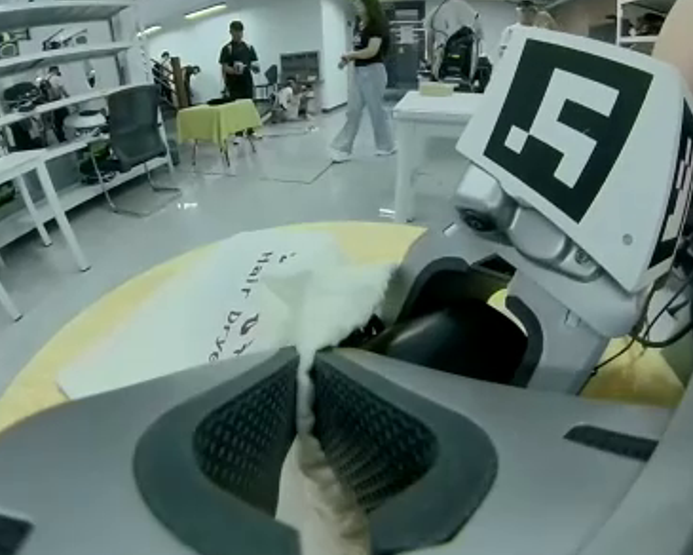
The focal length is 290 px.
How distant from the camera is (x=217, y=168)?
2.802m

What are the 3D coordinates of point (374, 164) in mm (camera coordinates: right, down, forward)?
(316, -1151, 2809)

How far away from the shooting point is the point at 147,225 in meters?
1.828

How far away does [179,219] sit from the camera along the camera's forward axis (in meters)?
1.920

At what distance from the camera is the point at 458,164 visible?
107.6cm

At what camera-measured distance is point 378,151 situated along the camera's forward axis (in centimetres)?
305.7

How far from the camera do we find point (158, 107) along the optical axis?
1782 millimetres

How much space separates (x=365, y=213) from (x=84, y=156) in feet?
9.391

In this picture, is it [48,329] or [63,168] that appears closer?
[48,329]

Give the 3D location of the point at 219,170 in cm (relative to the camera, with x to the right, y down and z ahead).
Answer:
(-138.8, -114.7, 277.3)

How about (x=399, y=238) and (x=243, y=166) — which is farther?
(x=243, y=166)

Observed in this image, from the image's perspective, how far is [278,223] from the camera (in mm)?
1915

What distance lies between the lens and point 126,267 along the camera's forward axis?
145.5 centimetres

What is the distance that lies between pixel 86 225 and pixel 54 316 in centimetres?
114.9

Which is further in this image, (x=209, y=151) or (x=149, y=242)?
(x=209, y=151)

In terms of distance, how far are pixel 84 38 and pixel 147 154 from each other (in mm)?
1377

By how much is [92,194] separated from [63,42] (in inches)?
56.67
